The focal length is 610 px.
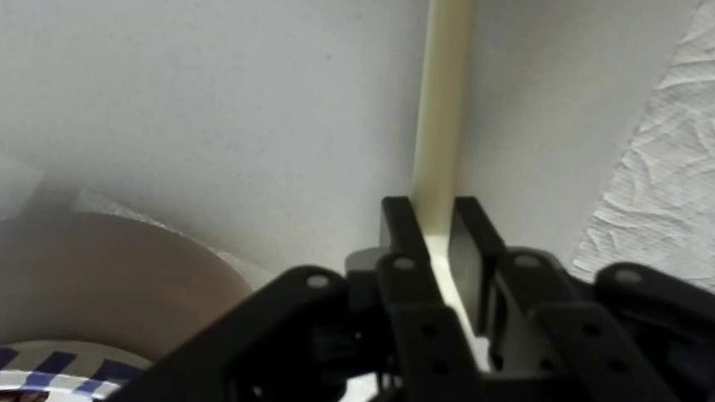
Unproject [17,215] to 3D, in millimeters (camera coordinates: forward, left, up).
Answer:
(180, 103, -5)

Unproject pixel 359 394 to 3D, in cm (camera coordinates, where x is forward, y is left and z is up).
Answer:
(23.8, 0.0, -7.4)

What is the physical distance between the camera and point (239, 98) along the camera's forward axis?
6.43 inches

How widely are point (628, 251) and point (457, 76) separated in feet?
0.318

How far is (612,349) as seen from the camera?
96mm

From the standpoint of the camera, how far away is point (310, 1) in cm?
14.9

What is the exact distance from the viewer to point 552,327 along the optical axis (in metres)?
0.101

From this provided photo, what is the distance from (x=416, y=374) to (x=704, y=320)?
0.056m

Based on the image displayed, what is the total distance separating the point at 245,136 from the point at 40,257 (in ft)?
0.265

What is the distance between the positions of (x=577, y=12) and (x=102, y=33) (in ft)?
0.397

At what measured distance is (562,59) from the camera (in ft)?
0.544

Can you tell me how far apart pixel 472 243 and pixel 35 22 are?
0.119 m

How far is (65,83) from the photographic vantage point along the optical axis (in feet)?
0.509

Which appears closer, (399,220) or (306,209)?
(399,220)

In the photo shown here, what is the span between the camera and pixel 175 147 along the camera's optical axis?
6.73 inches

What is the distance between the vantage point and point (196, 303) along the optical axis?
0.210 metres

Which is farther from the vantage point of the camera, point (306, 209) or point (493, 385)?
point (306, 209)

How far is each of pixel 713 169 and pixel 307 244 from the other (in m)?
0.128

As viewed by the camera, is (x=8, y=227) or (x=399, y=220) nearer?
(x=399, y=220)

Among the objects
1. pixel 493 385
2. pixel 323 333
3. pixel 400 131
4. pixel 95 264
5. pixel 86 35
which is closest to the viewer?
pixel 493 385

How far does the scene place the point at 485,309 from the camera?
0.143 meters

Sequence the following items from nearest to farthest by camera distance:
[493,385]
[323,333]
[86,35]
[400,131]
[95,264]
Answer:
1. [493,385]
2. [323,333]
3. [86,35]
4. [400,131]
5. [95,264]

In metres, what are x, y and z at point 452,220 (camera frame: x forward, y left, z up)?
(0.170, -0.026, -0.005)
